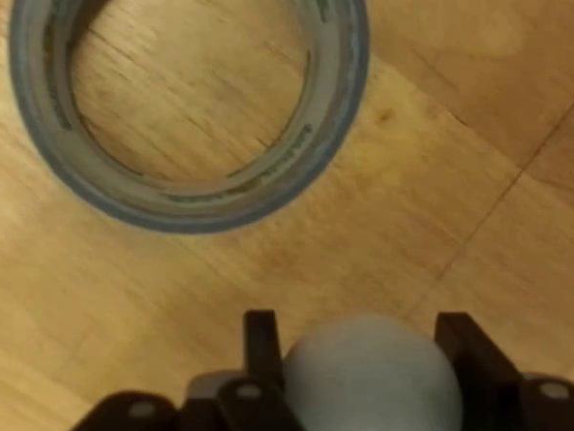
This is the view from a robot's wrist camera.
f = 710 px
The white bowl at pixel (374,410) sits 14.1 cm from the camera.
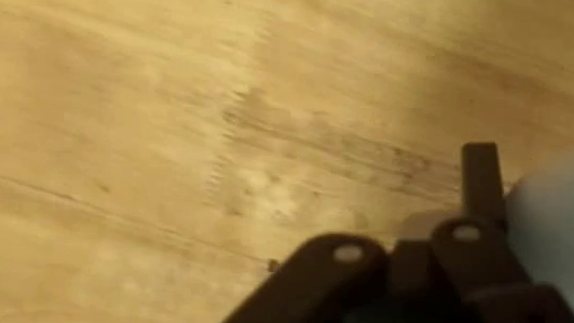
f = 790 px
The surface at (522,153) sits 31.4 cm from the camera.
